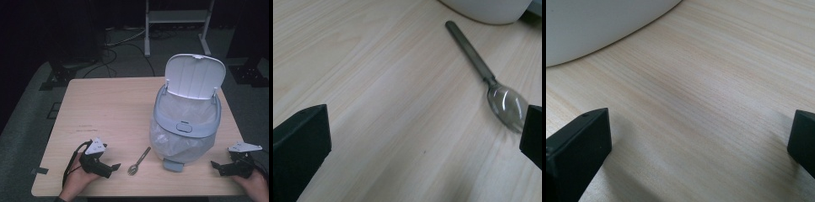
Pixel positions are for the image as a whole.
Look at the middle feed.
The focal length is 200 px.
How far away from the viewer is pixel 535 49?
0.645 ft

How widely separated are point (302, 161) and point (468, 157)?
10.7cm

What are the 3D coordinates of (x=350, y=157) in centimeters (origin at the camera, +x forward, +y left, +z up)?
(13.4, 3.9, -3.9)

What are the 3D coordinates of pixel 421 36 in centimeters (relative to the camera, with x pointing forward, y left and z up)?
(19.9, -1.5, 6.6)

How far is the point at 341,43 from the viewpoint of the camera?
7.47 inches

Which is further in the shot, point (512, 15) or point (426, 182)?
point (512, 15)

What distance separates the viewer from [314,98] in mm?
157

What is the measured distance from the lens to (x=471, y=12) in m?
0.209

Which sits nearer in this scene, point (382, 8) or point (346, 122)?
point (346, 122)

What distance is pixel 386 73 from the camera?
173 mm

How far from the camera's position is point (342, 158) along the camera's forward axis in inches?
5.28

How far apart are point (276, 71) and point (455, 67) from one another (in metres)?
0.158

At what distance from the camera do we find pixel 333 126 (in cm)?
14.6

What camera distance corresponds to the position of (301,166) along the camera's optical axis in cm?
6.6

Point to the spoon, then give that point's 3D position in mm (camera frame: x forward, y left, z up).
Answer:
[489, 77], at (167, -70, 20)

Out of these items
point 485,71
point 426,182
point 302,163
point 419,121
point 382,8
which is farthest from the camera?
point 382,8

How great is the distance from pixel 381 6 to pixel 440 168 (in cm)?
18.4

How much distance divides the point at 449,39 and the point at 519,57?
0.071 metres
